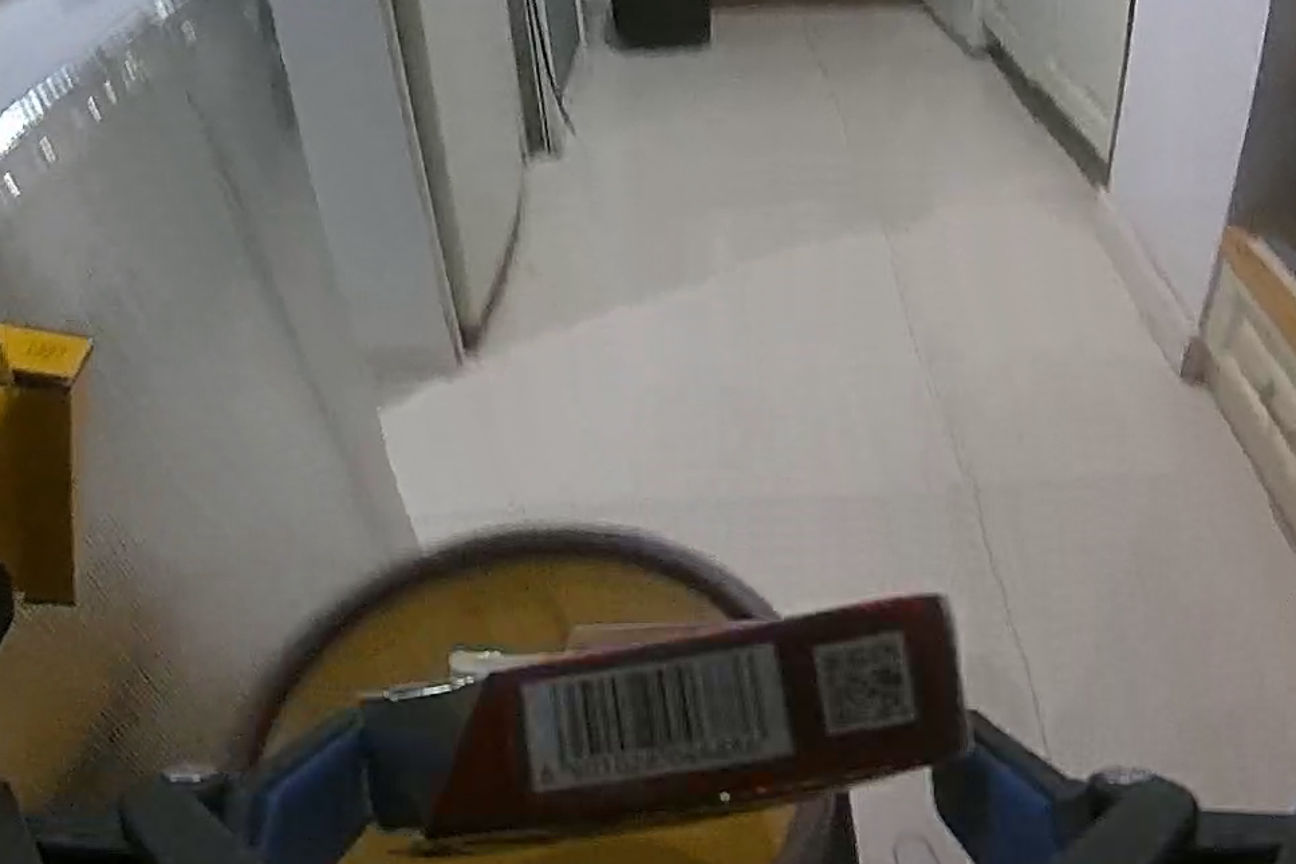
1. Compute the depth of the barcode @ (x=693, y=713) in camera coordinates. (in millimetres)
119 mm.
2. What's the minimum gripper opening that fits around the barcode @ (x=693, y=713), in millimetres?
14 mm.
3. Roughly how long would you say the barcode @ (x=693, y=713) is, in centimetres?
3 cm.
